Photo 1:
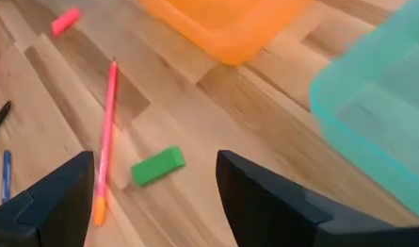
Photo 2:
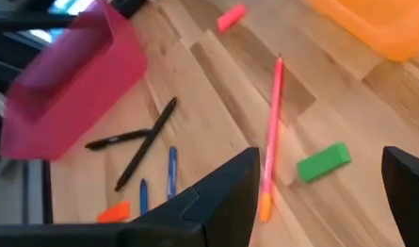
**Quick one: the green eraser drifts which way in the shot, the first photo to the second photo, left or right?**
Right

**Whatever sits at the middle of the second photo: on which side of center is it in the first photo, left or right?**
Left

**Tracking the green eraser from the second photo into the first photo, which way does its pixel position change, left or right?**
Left

